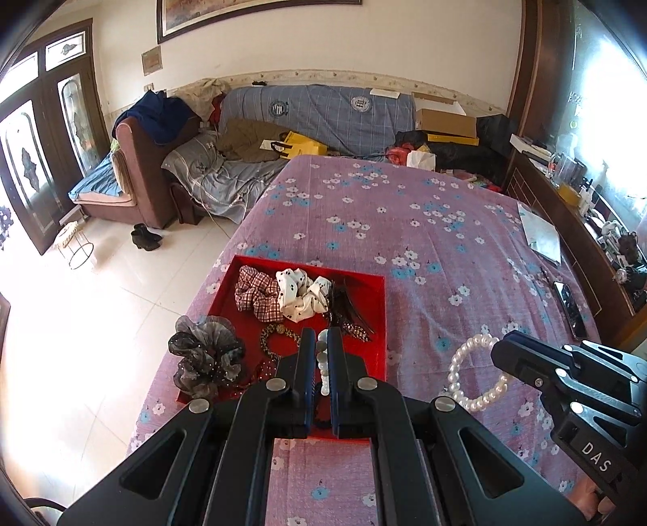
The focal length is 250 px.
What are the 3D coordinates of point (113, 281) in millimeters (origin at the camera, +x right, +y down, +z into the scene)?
(-1508, 82, 1322)

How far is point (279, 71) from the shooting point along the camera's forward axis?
4.853ft

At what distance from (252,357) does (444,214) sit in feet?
1.726

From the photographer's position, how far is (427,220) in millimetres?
530

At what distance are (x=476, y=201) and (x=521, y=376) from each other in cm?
66.7

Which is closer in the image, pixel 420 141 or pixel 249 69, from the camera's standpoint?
pixel 420 141

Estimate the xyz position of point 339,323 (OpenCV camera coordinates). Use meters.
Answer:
(0.023, 0.070, 0.323)

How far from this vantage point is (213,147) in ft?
4.933

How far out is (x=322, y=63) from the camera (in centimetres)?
138.9

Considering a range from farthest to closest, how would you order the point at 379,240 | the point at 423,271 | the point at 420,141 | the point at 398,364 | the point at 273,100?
1. the point at 273,100
2. the point at 420,141
3. the point at 379,240
4. the point at 423,271
5. the point at 398,364

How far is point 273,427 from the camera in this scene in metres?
0.067

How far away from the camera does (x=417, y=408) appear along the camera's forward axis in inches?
2.78

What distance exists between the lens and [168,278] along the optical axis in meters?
1.362

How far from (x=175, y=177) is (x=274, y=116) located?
0.821 metres

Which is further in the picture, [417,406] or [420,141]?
[420,141]

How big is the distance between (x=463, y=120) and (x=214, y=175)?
1.510m

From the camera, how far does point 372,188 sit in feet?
1.999

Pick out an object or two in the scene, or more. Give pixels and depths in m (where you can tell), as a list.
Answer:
- red tray [376, 324]
- floral bedspread [425, 243]: 0.476 m
- scrunchies [283, 291]: 0.315 m
- sofa [324, 109]: 1.430 m
- pearl bracelet [471, 376]
